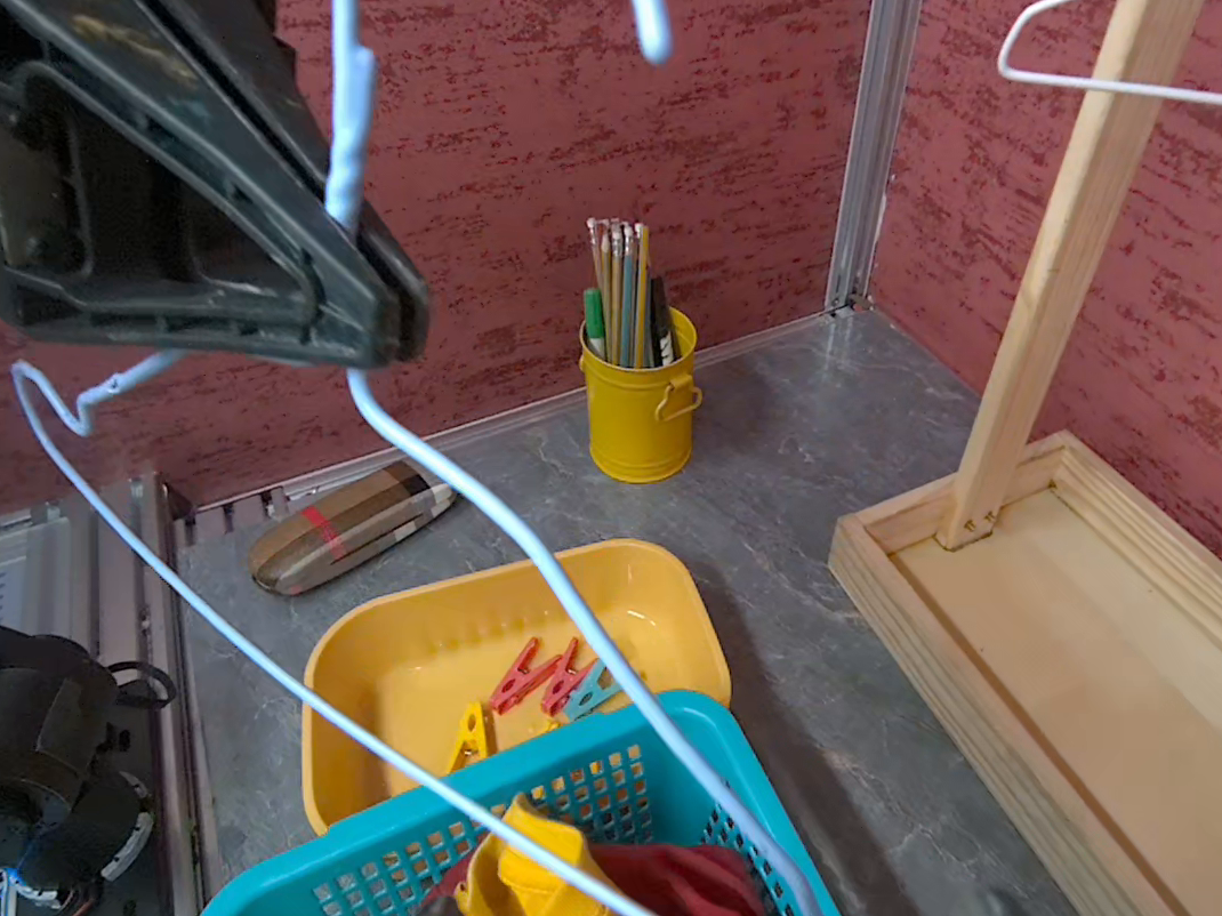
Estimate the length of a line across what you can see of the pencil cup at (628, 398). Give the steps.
Real size ~ 9.2 cm
Endpoints: (589, 403), (700, 391)
Apparent size = sqrt((700 - 589)**2 + (403 - 391)**2) = 112 px
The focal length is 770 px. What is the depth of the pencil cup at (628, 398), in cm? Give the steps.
Depth = focal length * real size / apparent size = 770 * 9.2 / 112 = 63.2 cm
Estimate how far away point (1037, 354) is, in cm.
50.7
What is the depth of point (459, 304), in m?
0.702
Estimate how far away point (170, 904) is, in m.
0.436
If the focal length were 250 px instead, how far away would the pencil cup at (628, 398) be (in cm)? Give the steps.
Depth = focal length * real size / apparent size = 250 * 9.2 / 112 = 20.5 cm
